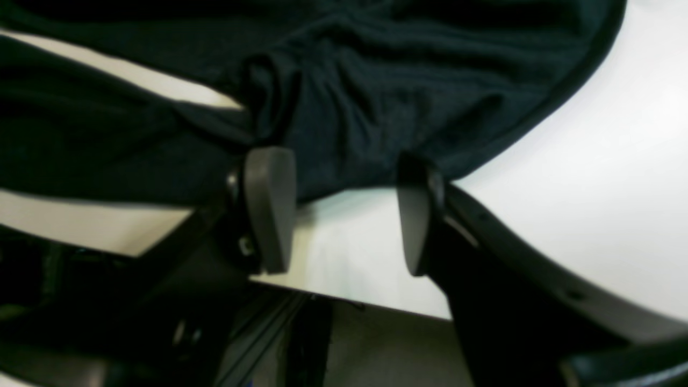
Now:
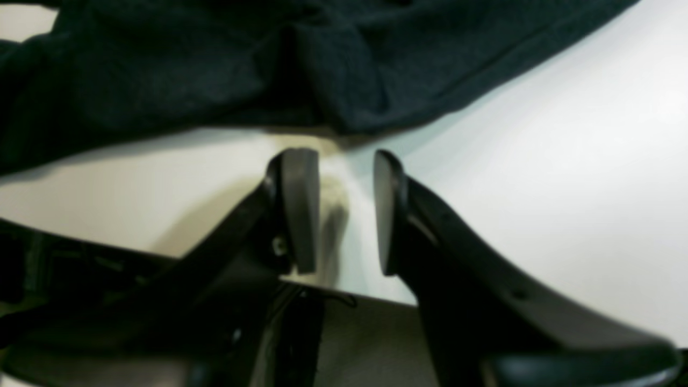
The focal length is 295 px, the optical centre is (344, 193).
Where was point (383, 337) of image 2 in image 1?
[390, 338]
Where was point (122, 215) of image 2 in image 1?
hidden
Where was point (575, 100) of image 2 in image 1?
[554, 146]
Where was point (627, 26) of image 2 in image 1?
[599, 81]
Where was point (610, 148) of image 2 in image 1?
[583, 185]
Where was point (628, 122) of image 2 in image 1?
[599, 163]
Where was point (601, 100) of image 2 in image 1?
[575, 145]
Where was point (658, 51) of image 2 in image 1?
[625, 103]
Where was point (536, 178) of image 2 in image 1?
[521, 211]
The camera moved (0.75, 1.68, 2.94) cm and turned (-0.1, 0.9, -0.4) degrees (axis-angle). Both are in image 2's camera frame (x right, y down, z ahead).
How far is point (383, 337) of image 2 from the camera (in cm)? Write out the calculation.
In image 1: (390, 338)
Lens distortion: small
With the camera's turn undone = (390, 338) rotated by (0.1, -0.9, 0.4) degrees = (384, 337)
Disparity in x = 384 - 383 = 1 px, too small to triangulate
Depth by eye ≈ 79.4 cm
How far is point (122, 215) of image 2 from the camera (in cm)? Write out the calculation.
In image 1: hidden, so can't triangulate
Depth by eye ≈ 13.7 cm
